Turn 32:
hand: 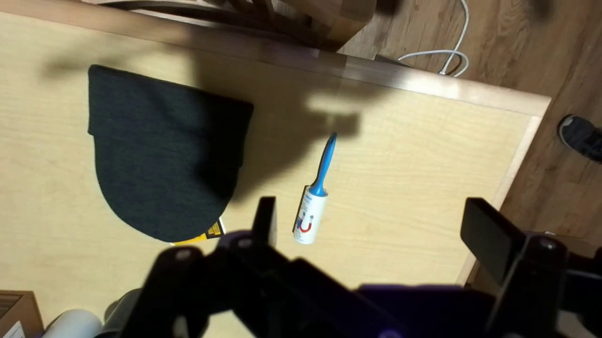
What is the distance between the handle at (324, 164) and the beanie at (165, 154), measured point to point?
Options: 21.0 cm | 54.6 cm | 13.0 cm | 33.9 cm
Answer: 21.0 cm
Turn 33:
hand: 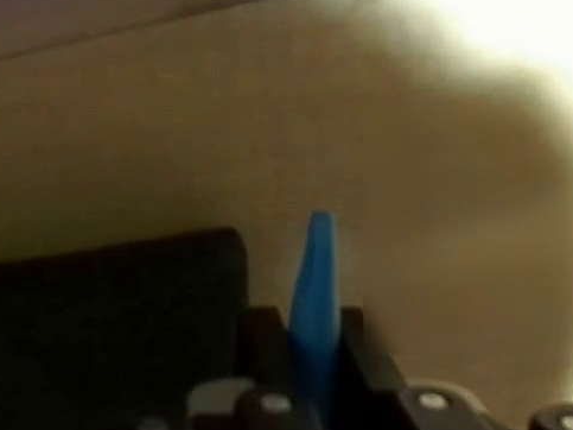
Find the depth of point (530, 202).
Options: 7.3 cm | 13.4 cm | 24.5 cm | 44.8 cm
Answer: 24.5 cm
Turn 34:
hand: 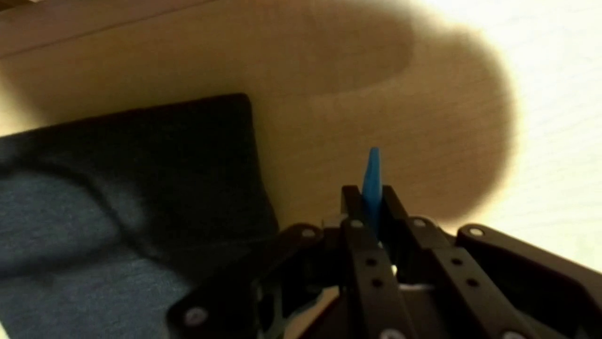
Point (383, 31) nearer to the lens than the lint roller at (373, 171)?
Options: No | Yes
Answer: No
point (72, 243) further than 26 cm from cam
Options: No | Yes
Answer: No
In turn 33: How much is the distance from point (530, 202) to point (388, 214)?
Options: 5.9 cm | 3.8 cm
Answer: 3.8 cm
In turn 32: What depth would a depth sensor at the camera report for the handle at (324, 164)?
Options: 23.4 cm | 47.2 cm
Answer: 47.2 cm
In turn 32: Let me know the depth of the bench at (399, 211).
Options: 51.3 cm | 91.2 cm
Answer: 51.3 cm
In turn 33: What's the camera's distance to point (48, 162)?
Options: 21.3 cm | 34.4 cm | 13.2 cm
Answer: 21.3 cm
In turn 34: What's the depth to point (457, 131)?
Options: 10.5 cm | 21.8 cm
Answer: 21.8 cm
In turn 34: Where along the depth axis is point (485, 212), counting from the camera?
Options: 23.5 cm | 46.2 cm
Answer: 23.5 cm
